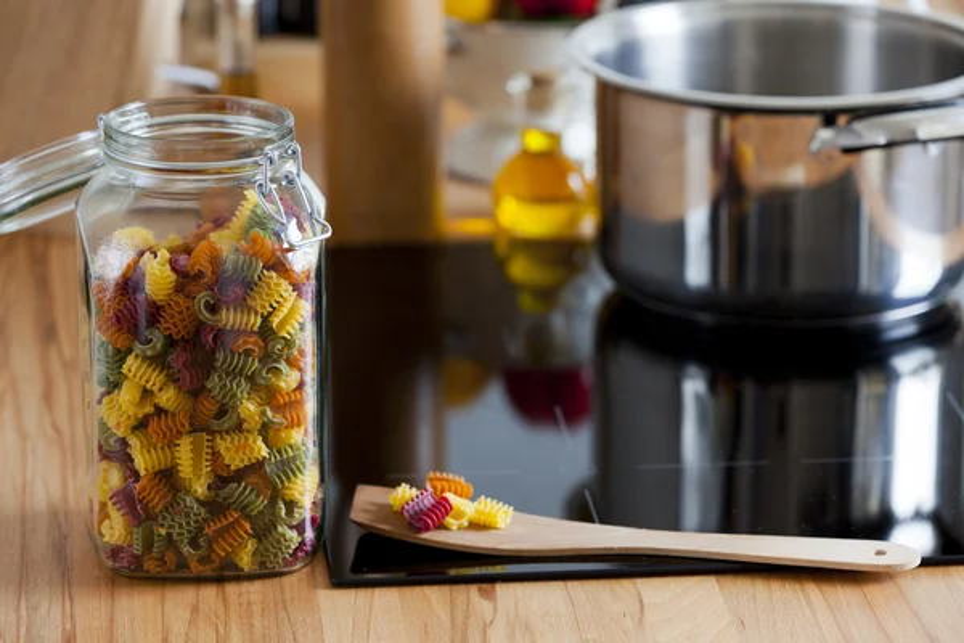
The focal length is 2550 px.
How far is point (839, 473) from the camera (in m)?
1.386
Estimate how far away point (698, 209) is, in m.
1.505
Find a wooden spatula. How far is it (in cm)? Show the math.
Position in the image: (632, 539)
Endpoints: (352, 520), (916, 563)
Size in the image = sqrt((916 - 352)^2 + (563 - 520)^2) = 566 px
Physical size: about 28.7 cm
Depth = focal length * physical size / size in the image = 2550 * 28.7 / 566 = 129.3 cm
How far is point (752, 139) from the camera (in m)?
1.470
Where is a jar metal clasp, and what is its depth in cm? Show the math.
Position in the image: (288, 182)
Endpoints: (269, 150), (309, 245)
Size in the image = sqrt((309 - 269)^2 + (245 - 150)^2) = 103 px
Physical size: about 5.0 cm
Depth = focal length * physical size / size in the image = 2550 * 5.0 / 103 = 123.8 cm
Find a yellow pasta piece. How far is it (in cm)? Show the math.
Position in the image: (235, 224)
Endpoints: (220, 248), (253, 190)
Size in the image = sqrt((253 - 220)^2 + (248 - 190)^2) = 67 px
Physical size: about 3.2 cm
Depth = focal length * physical size / size in the image = 2550 * 3.2 / 67 = 121.8 cm
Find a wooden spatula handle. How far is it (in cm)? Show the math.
Position in the image: (767, 548)
Endpoints: (600, 539), (918, 558)
Size in the image = sqrt((918 - 600)^2 + (558 - 539)^2) = 319 px
Physical size: about 16.1 cm
Depth = focal length * physical size / size in the image = 2550 * 16.1 / 319 = 128.7 cm
